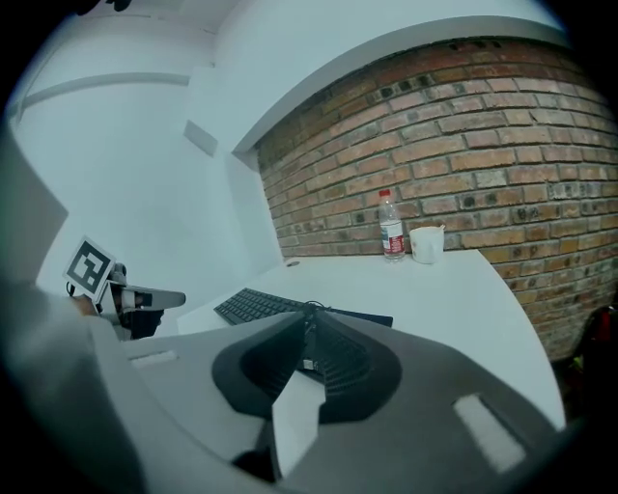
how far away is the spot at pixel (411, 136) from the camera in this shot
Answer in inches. 13.4 inches
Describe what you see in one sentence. Beyond my gripper is a white table by a brick wall, with a dark keyboard, a plastic bottle with a red cap and a white cup on it, and another gripper-like device with a black-and-white square marker is off to the left.
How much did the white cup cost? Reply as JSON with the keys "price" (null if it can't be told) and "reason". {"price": null, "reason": "The photo doesn't show what the cup cost."}
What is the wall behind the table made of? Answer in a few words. Reddish-brown brick.
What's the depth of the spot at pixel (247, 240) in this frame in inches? 29.1 inches
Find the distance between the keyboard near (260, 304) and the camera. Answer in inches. 13.7 inches
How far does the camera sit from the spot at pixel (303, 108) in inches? 20.4 inches
